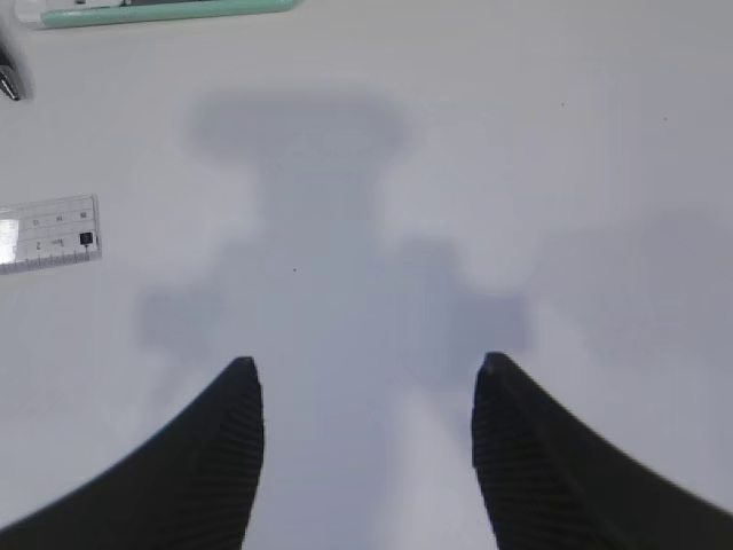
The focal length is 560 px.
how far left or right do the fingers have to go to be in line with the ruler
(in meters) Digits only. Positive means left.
+0.137

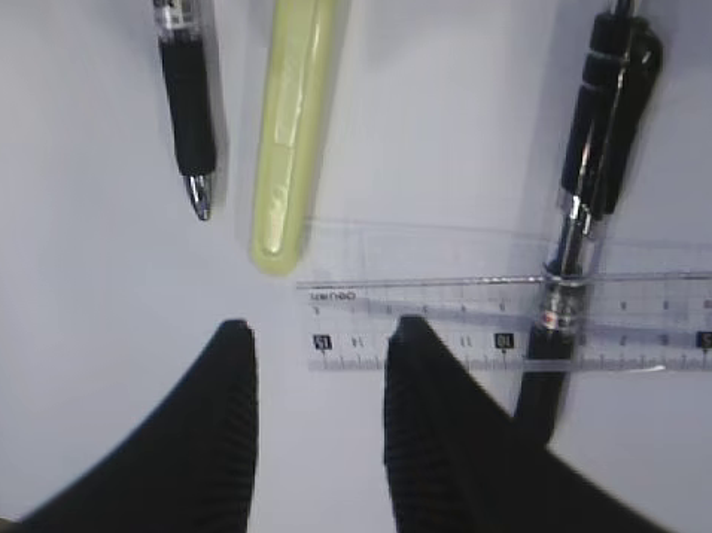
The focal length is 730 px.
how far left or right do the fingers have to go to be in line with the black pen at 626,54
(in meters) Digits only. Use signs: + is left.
-0.070

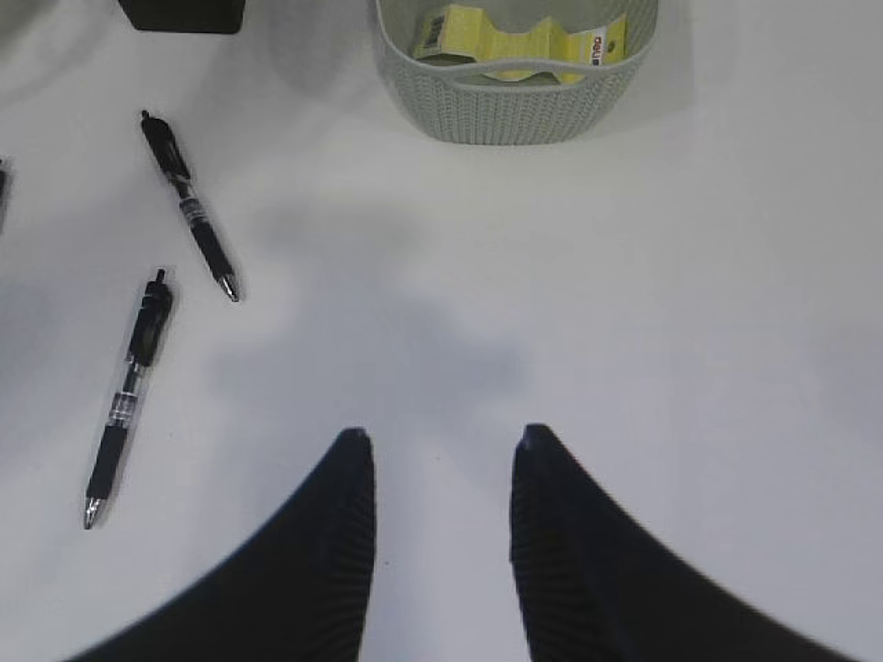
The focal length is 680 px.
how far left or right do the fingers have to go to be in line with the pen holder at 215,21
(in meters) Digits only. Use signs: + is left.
+0.140

